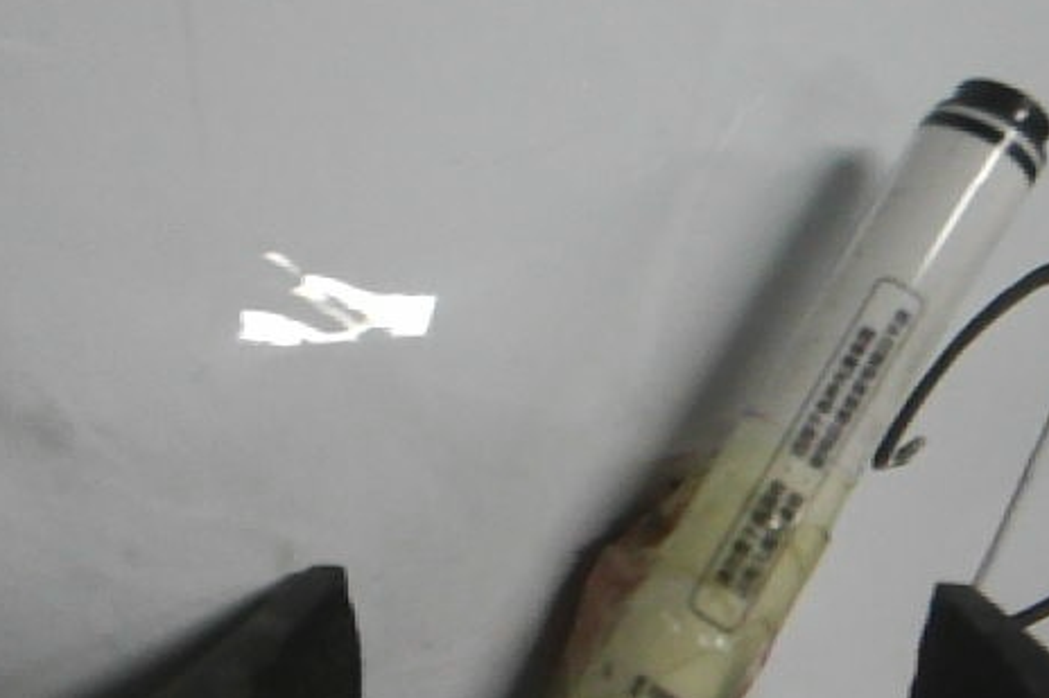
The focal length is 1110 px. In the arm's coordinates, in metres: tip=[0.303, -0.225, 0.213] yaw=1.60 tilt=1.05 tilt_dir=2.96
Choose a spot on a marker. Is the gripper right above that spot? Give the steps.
Marker: pixel (844, 407)
Going straight down, the gripper lands at: (629, 662)
Offset right in the picture ≈ 0.016 m
Offset up in the picture ≈ 0.024 m
Picture right, in the arm's axes = (cos(yaw), sin(yaw)) = (cos(1.60), sin(1.60)) = (-0.029, 1.000)
Picture up, in the arm's axes = (-sin(yaw), cos(yaw)) = (-1.000, -0.029)
Move = offset right · picture right + offset up · picture up = 0.016 · (-0.029, 1.000) + 0.024 · (-1.000, -0.029) = (-0.024, 0.015) m
New position = tip + move = (0.303, -0.225) + (-0.024, 0.015) = (0.279, -0.210) m
Length of the move = √((-0.024)² + 0.015²) = 0.028 m
Lined up (within 0.02 m)? 0.028 ≥ 0.02, so no
